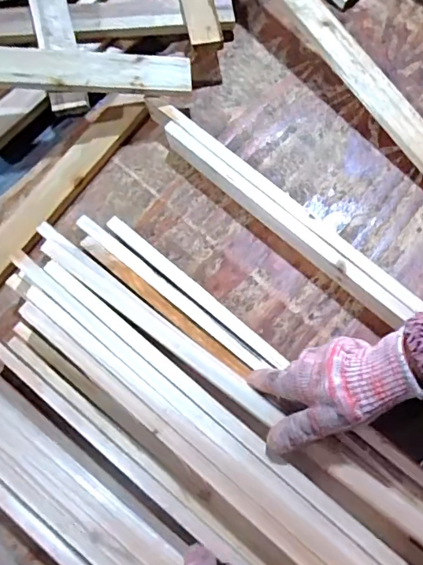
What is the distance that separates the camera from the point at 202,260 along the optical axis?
1.888ft

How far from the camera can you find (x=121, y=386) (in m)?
0.462

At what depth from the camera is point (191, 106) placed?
64.1cm

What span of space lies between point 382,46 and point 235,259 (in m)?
0.343

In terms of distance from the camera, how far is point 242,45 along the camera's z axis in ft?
2.185

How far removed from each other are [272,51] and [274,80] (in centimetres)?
4.8

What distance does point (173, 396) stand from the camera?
0.449m

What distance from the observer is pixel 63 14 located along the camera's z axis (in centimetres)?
62.3

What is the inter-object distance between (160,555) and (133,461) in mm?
90

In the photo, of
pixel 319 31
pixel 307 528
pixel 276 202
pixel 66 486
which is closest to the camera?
pixel 307 528

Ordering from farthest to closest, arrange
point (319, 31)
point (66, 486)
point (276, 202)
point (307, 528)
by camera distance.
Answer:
1. point (319, 31)
2. point (276, 202)
3. point (66, 486)
4. point (307, 528)

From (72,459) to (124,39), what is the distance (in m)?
0.518

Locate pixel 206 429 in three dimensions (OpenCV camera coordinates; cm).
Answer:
(-0.3, 13.4, 43.5)

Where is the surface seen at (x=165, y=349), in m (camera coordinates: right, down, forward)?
(-0.042, 0.065, 0.465)

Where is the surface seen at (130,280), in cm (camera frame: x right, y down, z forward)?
(-8.4, 0.0, 53.3)

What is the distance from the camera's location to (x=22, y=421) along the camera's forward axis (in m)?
0.502

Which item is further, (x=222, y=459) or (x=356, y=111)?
(x=356, y=111)

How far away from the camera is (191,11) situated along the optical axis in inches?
24.90

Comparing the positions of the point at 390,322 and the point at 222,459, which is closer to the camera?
the point at 222,459

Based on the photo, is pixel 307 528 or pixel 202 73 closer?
pixel 307 528

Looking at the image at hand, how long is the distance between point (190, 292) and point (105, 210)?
0.164 m

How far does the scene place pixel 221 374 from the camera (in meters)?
0.461

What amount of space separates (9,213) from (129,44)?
26.7 centimetres
